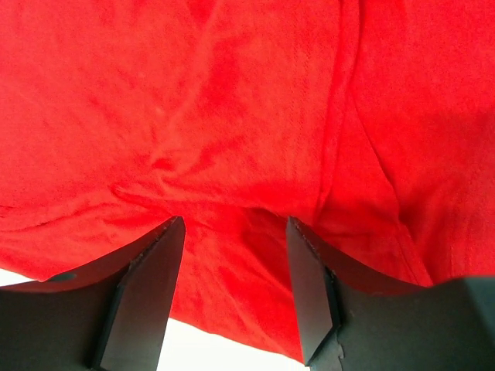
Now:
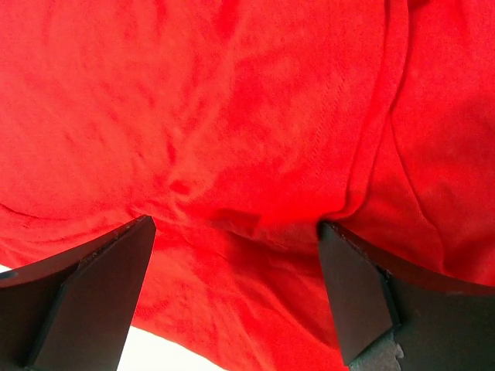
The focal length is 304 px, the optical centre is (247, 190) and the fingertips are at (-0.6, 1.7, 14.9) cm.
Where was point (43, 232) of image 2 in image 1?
[22, 219]
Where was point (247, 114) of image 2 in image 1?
[226, 92]
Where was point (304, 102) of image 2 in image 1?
[275, 79]
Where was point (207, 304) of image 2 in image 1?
[192, 274]
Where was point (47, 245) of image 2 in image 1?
[27, 232]
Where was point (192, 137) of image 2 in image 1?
[174, 116]
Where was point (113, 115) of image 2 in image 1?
[91, 98]
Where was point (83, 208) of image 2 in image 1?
[64, 192]
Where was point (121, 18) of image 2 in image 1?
[98, 5]
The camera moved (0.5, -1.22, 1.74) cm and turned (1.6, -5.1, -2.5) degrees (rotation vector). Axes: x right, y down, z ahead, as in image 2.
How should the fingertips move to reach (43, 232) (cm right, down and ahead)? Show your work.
Match in image 1: (22, 219)
Lens distortion: small, but there's too little parallax to triangulate reliably
Depth by eye ≈ 30.9 cm
Right of the camera ≈ -21.0 cm
Down from the camera ≈ 4.3 cm
From the fingertips = (right, down, depth) − fingertips = (-21.0, 4.3, 30.9) − (-0.6, 1.7, 14.9) = (-20.4, 2.6, 16.0) cm
Is that point where the fingertips would close? no
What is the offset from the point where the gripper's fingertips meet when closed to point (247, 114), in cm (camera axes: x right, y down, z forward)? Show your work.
Match in image 1: (226, 92)
Lens distortion: small
Corrected for the turn = (226, 92) rotated by (-1.6, 5.1, 2.5) degrees = (257, 101)
Disparity in y = 101 − 114 = -13 px
Pixels from centre = 101 − 190 = -89 px
Depth = (focal length × move down − pixels from centre × move ahead) ÷ disparity = (304 × (-1.22) − (-89) × 1.74) ÷ (-13) = (-370.88 − (-154.86)) ÷ (-13) = -216.02 ÷ (-13) = 16.6 cm
Right of the camera = (x − centre x) × depth ÷ focal length = (247 − 247) × 16.6 ÷ 304 = 0.0 cm
Down from the camera = (y − centre y) × depth ÷ focal length = (114 − 190) × 16.6 ÷ 304 = -4.2 cm
From the fingertips = (right, down, depth) − fingertips = (0.0, -4.2, 16.6) − (-0.6, 1.7, 14.9) = (0.6, -5.9, 1.7) cm
Is that point where the fingertips would close? no
